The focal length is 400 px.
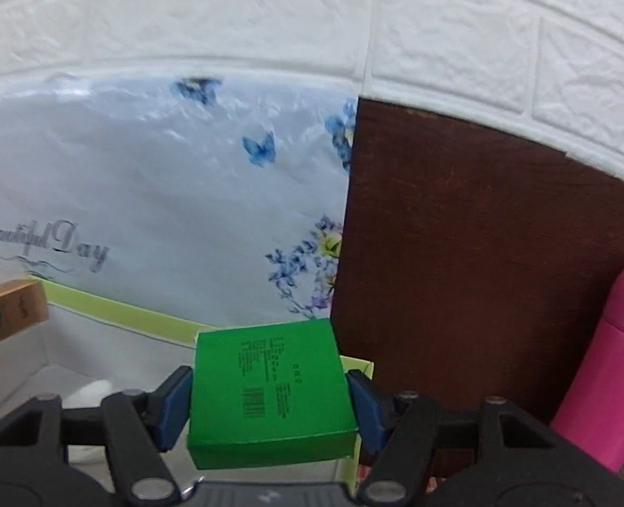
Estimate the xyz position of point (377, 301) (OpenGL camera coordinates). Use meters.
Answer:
(0.039, -0.028, -0.230)

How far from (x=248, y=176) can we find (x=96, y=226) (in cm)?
11.7

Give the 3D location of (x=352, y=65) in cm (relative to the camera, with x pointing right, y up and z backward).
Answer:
(2.6, 11.0, -21.3)

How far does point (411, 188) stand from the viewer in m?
0.208

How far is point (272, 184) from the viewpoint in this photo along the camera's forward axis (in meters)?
0.218

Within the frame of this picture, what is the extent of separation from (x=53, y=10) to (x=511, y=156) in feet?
1.115

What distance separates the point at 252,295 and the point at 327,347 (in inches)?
4.22

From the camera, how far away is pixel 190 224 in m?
0.233

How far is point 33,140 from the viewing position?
0.759ft

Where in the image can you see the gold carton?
(17, 307)

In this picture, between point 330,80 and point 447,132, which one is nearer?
point 447,132

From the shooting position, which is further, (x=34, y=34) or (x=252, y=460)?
(x=34, y=34)

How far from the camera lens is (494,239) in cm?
20.8

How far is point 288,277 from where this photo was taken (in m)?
0.233

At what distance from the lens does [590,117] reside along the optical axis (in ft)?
0.638

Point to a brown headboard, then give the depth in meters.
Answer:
[481,254], 0.212 meters

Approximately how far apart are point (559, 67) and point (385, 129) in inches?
4.96

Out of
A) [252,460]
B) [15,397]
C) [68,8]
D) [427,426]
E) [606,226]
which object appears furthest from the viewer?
[15,397]

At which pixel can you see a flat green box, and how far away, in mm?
(270, 392), 125 mm

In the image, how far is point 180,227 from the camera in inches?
9.23
